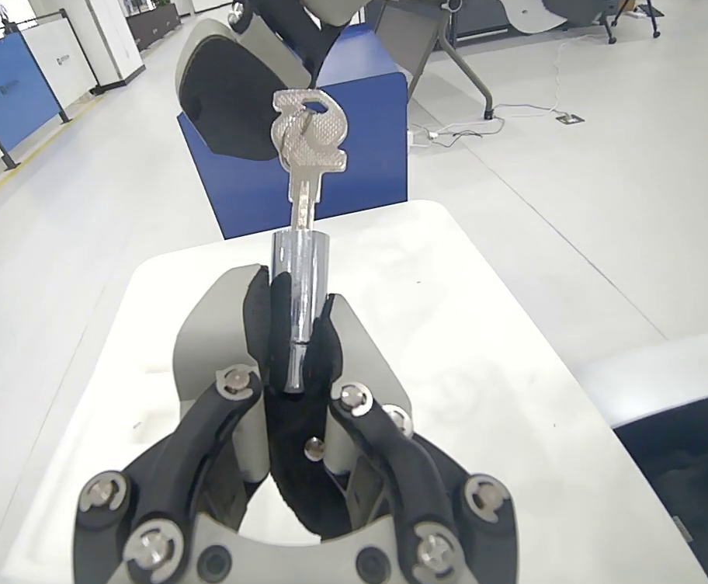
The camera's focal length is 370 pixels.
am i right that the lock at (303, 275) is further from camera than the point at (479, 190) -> no
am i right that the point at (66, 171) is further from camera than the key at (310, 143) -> yes
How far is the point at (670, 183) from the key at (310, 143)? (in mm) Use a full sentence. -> Measured point to point, the point at (670, 183) and the key at (310, 143) are 2207 millimeters apart.
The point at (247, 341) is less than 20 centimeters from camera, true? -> yes
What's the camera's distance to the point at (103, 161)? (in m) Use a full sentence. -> The depth of the point at (103, 161) is 2.850 meters.
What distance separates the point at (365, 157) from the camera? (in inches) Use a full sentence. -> The point at (365, 157) appears at a camera distance of 27.9 inches.
